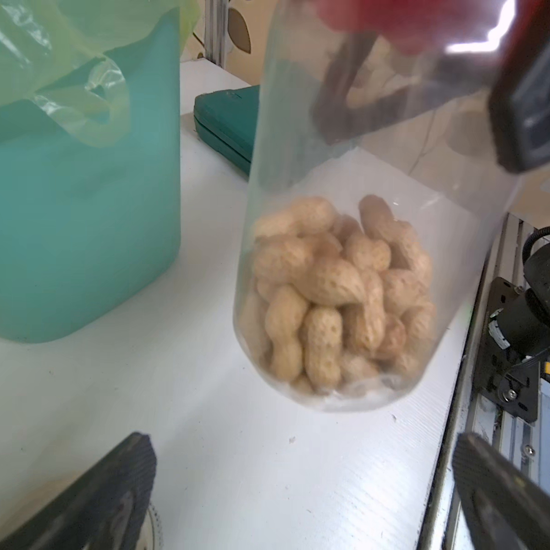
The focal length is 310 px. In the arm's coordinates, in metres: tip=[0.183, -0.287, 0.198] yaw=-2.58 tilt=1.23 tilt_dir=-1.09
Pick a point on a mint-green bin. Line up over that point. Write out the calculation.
Mint-green bin: pixel (35, 222)
Where the gripper would land: (244, 524)
Error right in the picture ≈ -0.153 m
Error up in the picture ≈ 0.116 m
Picture right, in the arm's axes = (cos(yaw), sin(yaw)) = (cos(-2.58), sin(-2.58)) = (-0.846, -0.533)
Picture up, in the arm's axes = (-sin(yaw), cos(yaw)) = (0.533, -0.846)
Move = error right × picture right + error up × picture up = -0.153 × (-0.846, -0.533) + 0.116 × (0.533, -0.846) = (0.191, -0.017) m
Goal = tip + move = (0.183, -0.287) + (0.191, -0.017) = (0.374, -0.304) m
Length of the move = √(0.191² + (-0.017)²) = 0.192 m
Already lined up (within 0.02 m)? 0.192 ≥ 0.02, so no
